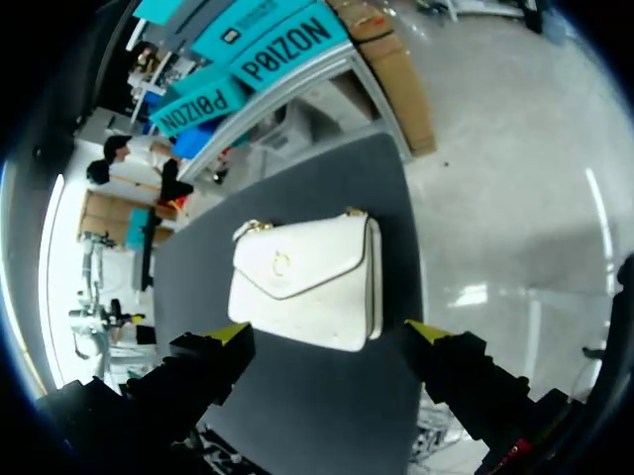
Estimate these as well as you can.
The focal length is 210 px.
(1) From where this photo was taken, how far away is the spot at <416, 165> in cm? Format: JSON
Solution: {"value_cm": 94.8}
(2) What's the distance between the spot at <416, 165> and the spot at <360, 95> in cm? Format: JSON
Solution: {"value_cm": 47.9}
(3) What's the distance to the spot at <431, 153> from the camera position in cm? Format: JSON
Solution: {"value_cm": 90.9}
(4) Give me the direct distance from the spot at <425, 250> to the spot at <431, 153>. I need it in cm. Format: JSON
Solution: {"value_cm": 50.4}
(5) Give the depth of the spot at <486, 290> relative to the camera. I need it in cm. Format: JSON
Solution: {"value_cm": 68.8}
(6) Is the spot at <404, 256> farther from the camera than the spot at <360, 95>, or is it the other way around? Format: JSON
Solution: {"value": "spot at <360, 95>"}
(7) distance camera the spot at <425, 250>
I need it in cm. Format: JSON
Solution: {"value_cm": 86.9}
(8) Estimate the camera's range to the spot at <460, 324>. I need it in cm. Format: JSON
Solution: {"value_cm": 72.6}
